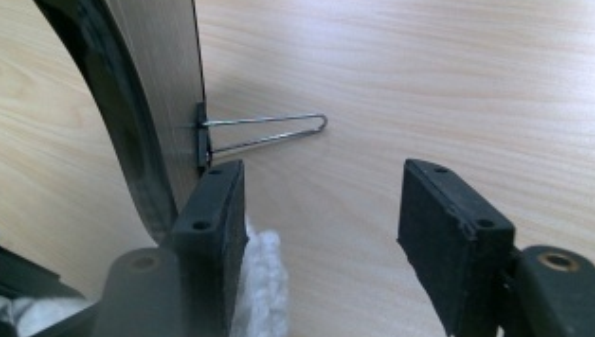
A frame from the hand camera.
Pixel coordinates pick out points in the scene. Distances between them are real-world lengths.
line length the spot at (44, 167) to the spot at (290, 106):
16.5 centimeters.
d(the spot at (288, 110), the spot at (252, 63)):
6.0 centimeters.
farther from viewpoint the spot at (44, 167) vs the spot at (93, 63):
The spot at (44, 167).
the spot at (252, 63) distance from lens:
29.9 centimeters.
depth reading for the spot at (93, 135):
27.5 centimeters.
